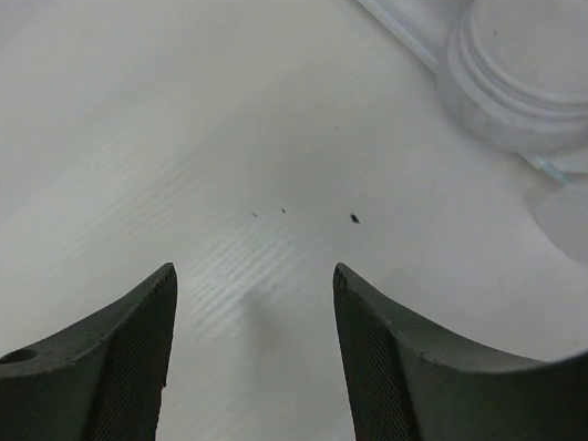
Please report the left/right offset of the white sneaker near column 528, row 65 from the gripper. I need it in centimetres. Count right as positive.
+9

How far must the jaws travel forward to reach the level of the white sneaker near column 528, row 65 in centimetres?
5

